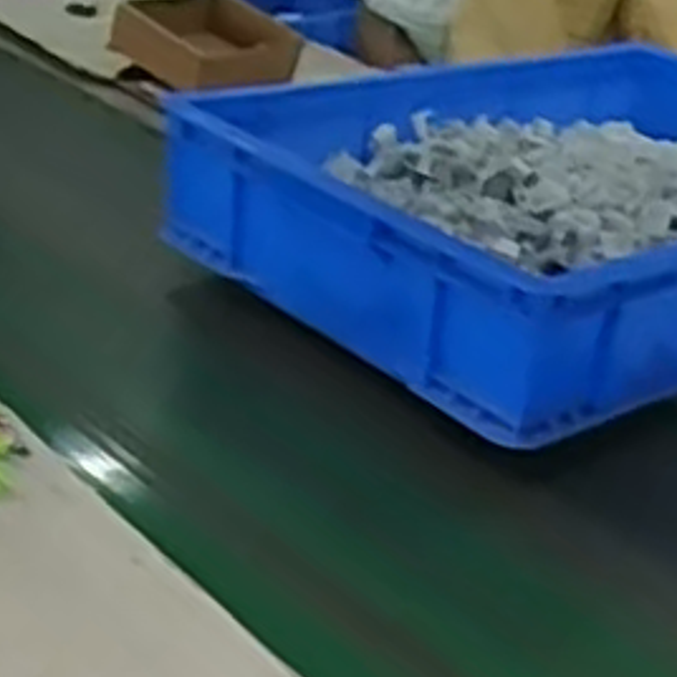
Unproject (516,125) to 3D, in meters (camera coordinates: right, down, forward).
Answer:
(0.162, -0.194, 1.295)

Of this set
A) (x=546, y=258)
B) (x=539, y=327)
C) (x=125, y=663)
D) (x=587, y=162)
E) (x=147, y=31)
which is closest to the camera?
(x=125, y=663)

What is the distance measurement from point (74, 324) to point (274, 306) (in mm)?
243

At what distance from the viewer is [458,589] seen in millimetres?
1145

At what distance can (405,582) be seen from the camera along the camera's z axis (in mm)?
1196

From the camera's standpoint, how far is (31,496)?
839mm

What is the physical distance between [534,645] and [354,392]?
0.239m

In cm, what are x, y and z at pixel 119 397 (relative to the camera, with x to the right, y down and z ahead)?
(-19.4, 5.3, 129.3)

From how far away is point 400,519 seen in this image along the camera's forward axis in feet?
3.832

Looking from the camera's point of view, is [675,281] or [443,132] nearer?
[675,281]

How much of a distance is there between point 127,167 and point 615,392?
0.902m

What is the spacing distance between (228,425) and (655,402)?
14.66 inches

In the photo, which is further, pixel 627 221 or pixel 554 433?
pixel 627 221

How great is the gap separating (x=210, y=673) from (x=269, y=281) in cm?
39.9

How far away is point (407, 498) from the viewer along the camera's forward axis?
3.780 ft

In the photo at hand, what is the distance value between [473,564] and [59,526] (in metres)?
0.394

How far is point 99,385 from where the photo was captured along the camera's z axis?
4.207 feet

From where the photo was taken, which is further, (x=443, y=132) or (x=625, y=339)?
(x=443, y=132)

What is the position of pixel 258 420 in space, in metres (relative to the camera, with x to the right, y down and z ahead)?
(-0.064, 0.067, 1.173)

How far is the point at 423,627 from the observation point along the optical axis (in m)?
1.198

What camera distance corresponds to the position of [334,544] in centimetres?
121.0

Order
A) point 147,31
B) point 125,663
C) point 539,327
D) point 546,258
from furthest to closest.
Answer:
1. point 147,31
2. point 546,258
3. point 539,327
4. point 125,663

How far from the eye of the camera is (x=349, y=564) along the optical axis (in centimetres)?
121.4
